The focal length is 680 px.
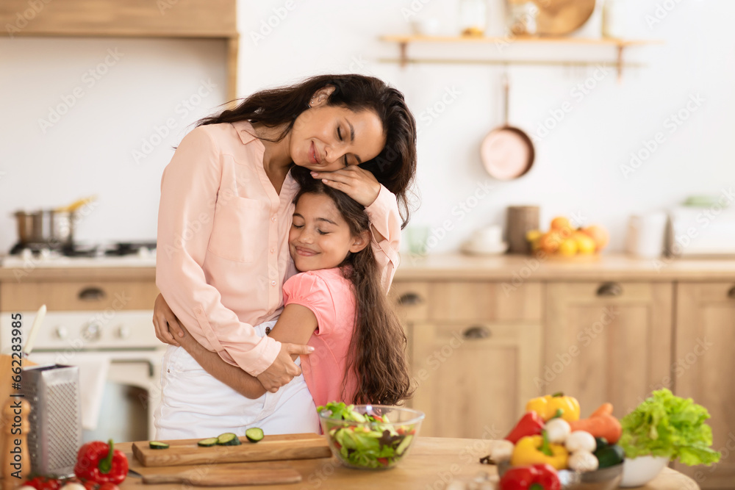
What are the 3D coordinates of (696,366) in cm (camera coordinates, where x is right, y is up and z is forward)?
(130, -48, 270)

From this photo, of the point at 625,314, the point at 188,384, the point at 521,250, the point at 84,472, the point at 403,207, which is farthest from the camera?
the point at 521,250

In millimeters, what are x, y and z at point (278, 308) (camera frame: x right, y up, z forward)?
(-202, -143, 1543)

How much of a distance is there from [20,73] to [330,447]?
2.57 m

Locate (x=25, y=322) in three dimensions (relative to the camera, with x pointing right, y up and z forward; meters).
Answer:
(-1.24, -0.28, 2.47)

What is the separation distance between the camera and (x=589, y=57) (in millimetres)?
3211

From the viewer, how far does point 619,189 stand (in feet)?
10.8

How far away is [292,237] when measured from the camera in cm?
155

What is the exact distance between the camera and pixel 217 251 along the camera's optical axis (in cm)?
143

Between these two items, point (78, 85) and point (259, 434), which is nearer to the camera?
point (259, 434)

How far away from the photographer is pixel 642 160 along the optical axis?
3.28 m

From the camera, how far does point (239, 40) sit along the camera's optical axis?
2857mm

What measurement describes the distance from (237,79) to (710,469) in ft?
8.03

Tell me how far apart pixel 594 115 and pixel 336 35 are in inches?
50.1

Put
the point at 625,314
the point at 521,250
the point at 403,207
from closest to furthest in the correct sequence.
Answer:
the point at 403,207, the point at 625,314, the point at 521,250

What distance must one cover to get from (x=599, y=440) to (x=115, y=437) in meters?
2.08

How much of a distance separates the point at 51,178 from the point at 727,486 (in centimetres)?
311

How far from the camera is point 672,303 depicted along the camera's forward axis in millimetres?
2689

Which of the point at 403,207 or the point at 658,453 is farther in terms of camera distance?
the point at 403,207

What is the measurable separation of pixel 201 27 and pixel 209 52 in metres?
0.37

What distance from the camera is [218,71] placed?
305 cm

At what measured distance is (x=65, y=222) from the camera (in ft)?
9.18

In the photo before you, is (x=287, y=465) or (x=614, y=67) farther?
(x=614, y=67)
